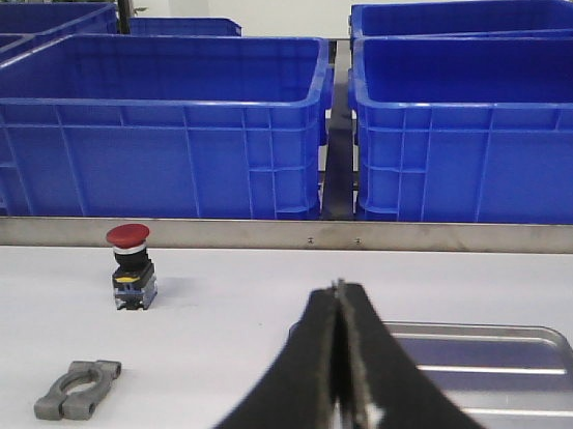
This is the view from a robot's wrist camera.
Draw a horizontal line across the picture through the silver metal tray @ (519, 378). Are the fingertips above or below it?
Above
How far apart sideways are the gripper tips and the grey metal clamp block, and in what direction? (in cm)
Left: 19.3 cm
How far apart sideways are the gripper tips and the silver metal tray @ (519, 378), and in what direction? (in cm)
Right: 14.2 cm
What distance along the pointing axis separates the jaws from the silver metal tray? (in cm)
22.2 cm
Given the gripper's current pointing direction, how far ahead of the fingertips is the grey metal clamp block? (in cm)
18.4 cm
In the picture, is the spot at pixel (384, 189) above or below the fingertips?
Above
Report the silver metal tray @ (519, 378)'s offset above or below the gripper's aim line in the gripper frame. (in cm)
Down: 20.8 cm
